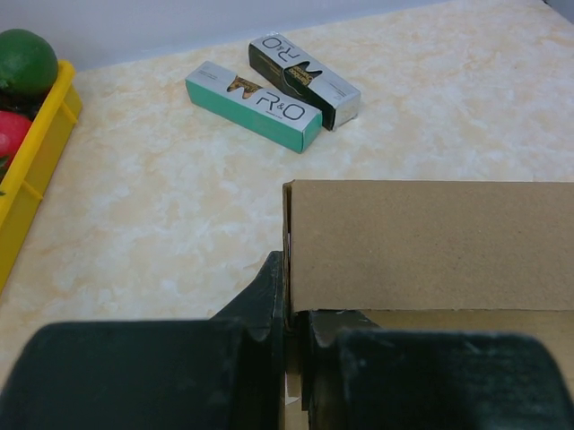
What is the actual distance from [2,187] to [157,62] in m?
0.307

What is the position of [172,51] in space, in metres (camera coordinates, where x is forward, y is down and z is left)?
(0.565, -0.267, 0.193)

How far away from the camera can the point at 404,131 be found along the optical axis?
47.3cm

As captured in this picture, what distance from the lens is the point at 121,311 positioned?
0.348m

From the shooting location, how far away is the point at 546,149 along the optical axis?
456 mm

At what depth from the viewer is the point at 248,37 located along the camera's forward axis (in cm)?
58.4

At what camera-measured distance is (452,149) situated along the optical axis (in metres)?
0.457

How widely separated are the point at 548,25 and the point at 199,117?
2.024 ft

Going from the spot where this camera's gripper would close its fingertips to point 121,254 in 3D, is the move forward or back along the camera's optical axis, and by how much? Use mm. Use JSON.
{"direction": "forward", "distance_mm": 231}

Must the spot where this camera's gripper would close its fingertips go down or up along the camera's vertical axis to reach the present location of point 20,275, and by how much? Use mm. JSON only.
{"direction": "down", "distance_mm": 44}

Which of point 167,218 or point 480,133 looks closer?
point 167,218

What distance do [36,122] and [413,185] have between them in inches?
17.54

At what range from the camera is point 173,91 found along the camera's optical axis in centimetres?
51.5

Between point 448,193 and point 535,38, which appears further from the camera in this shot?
point 535,38

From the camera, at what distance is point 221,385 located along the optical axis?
3.2 centimetres

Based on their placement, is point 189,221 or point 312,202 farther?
point 189,221

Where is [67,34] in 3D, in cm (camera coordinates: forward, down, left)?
(50.2, -26.3, 32.5)

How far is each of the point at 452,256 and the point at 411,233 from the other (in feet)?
0.041

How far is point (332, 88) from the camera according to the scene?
17.96 inches

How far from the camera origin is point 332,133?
0.470 metres

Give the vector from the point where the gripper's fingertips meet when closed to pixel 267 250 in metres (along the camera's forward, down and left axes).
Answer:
(0.234, 0.019, 0.027)

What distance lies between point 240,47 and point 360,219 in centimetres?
55.1

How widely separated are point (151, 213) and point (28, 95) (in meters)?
0.206

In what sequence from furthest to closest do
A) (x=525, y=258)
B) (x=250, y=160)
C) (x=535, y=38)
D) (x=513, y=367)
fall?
(x=535, y=38) > (x=250, y=160) > (x=525, y=258) > (x=513, y=367)

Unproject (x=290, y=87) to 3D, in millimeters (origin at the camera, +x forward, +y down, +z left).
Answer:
(488, -179, 2)

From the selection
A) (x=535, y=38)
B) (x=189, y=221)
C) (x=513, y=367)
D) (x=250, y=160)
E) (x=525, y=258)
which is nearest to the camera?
(x=513, y=367)

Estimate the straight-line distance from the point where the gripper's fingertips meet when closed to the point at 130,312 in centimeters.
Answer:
26.7
